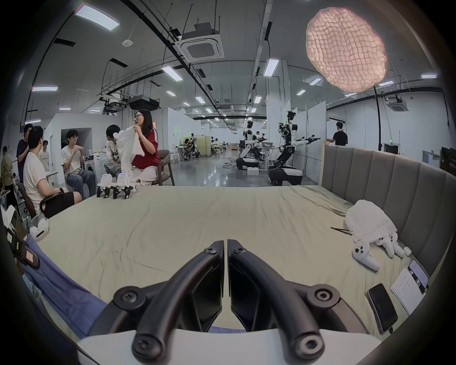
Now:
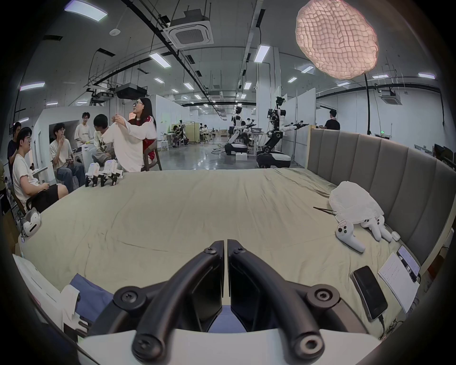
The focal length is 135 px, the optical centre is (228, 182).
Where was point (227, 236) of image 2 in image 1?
hidden
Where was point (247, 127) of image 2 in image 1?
[258, 141]
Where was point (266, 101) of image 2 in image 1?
[277, 114]
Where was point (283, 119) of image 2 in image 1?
[295, 134]
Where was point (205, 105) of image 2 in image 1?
[216, 118]
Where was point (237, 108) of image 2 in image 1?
[248, 122]
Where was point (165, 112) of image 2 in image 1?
[176, 125]
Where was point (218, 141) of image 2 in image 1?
[229, 154]
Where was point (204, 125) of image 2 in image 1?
[215, 139]
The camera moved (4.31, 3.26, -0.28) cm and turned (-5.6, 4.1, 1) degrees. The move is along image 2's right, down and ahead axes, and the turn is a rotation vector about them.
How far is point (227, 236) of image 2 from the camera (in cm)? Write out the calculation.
In image 1: hidden, so can't triangulate
Depth by eye ≈ 37.8 cm
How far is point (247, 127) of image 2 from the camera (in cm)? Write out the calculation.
In image 1: (258, 141)
Lens distortion: small
Without the rotation = (258, 141) rotated by (5.6, -4.1, -1) degrees = (248, 126)
Shift in x = 248 − 247 = 1 px, too small to triangulate
Depth by eye ≈ 388.9 cm
